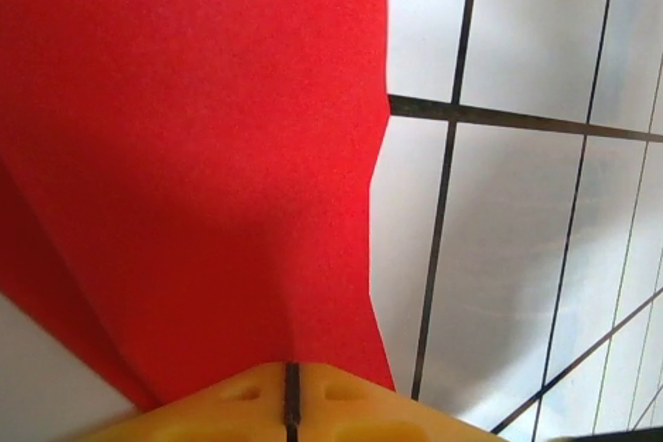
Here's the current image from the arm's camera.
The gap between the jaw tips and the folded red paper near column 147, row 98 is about 54 mm.
